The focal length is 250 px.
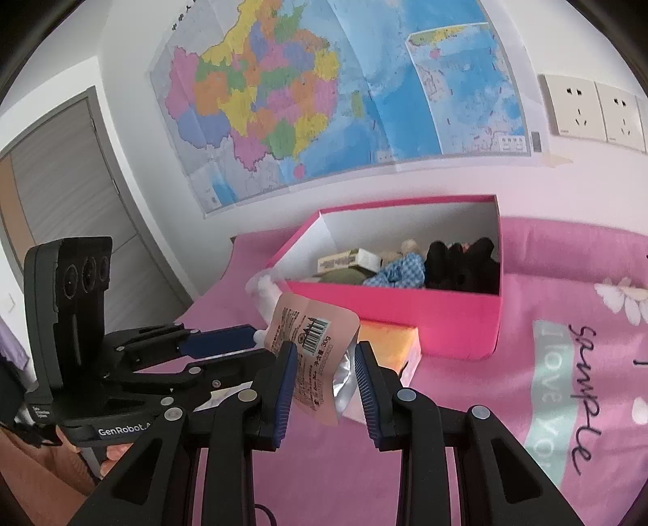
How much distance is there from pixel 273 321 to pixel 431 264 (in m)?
0.178

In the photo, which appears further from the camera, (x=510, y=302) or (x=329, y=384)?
(x=510, y=302)

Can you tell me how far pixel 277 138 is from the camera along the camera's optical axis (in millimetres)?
429

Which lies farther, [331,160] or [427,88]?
[331,160]

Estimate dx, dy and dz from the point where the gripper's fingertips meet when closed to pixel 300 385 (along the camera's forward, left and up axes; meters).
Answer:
(0.001, 0.015, -0.020)

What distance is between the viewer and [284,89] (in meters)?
0.342

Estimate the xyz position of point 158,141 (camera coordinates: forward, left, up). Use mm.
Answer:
(682, 642, 550)

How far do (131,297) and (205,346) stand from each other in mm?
1394

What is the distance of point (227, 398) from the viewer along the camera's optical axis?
7.4 centimetres

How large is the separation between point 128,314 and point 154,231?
1.678ft

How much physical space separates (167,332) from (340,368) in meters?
0.139

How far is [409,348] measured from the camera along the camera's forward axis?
0.671ft

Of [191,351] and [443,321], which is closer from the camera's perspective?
[191,351]

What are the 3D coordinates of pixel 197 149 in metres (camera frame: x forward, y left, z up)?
(0.580, 0.373, 0.396)

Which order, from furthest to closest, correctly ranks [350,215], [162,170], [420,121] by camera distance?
[162,170] > [350,215] > [420,121]

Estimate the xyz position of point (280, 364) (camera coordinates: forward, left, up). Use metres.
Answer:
(0.097, 0.018, -0.033)

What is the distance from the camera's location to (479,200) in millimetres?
257

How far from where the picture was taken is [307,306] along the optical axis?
0.150 m

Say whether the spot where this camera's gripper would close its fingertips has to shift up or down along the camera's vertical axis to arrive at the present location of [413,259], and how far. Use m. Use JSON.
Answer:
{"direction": "up", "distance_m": 0.063}

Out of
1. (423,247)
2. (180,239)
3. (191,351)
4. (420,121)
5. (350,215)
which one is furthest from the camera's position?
(180,239)

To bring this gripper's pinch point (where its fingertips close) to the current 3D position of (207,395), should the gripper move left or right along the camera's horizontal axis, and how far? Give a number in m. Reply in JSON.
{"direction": "left", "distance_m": 0.065}

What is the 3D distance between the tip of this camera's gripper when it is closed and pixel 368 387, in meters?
0.048

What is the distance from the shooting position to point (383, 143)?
330mm

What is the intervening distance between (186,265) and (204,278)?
7.76 inches

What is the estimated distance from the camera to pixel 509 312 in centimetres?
22.9

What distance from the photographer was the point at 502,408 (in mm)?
153

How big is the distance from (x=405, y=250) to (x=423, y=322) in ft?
0.365
